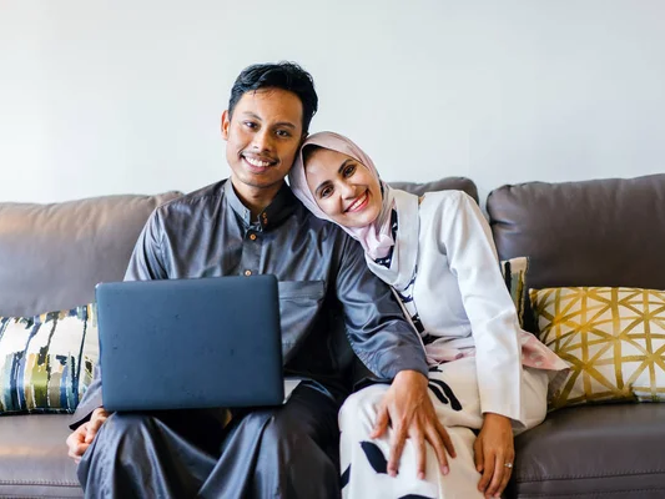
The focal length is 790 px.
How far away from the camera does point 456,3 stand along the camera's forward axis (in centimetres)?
225

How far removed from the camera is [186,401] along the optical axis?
132 cm

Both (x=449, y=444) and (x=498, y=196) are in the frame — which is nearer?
(x=449, y=444)

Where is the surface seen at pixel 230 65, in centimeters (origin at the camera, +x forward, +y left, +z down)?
(233, 30, -54)

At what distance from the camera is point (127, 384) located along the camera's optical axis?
133 cm

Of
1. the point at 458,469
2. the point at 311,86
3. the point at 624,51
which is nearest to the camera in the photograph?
the point at 458,469

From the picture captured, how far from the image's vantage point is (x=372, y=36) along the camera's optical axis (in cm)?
228

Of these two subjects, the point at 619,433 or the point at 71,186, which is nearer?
the point at 619,433

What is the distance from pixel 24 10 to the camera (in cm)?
238

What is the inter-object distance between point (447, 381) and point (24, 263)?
118cm

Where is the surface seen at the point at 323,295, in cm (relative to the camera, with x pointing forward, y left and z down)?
(168, 2, 10)

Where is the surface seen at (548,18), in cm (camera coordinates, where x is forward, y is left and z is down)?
(223, -61, -65)

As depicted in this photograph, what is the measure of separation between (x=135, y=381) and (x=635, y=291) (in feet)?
3.74

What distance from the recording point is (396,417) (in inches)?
53.6

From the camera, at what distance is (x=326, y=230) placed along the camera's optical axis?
68.4 inches

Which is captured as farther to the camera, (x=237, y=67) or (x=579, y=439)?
(x=237, y=67)

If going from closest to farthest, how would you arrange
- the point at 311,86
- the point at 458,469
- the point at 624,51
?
the point at 458,469, the point at 311,86, the point at 624,51

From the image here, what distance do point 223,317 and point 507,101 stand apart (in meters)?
1.29

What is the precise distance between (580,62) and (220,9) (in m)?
1.05

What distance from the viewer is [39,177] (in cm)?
242

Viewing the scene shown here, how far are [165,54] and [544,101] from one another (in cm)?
111

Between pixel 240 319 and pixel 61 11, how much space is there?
1506 mm

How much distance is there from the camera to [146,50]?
235 cm
